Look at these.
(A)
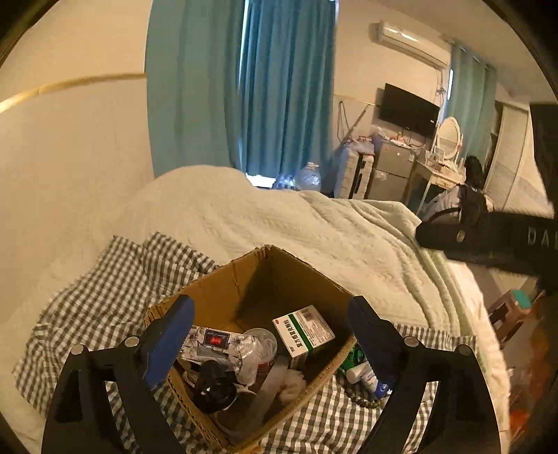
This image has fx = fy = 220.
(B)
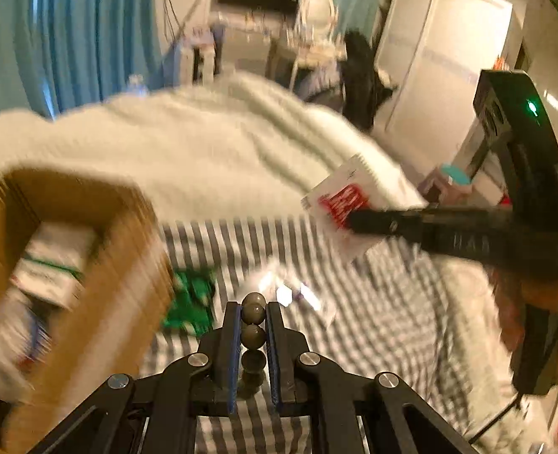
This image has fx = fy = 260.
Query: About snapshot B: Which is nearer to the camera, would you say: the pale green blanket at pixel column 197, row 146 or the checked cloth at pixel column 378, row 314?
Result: Closer: the checked cloth
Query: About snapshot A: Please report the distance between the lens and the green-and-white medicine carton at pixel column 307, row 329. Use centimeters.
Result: That's 31 centimetres.
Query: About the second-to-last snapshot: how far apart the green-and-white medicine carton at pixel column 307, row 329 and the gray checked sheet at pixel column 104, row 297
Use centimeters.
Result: It comes to 41 centimetres.
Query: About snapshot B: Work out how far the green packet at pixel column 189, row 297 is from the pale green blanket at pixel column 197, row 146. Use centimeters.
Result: Around 31 centimetres.
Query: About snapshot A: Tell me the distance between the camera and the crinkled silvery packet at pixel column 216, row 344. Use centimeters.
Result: Roughly 26 centimetres.
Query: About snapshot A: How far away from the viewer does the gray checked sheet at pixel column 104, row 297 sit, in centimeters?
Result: Roughly 34 centimetres from the viewpoint.
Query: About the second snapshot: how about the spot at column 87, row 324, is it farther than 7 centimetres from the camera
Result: yes
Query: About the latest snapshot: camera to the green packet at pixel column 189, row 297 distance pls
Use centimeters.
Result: Looks like 26 centimetres.
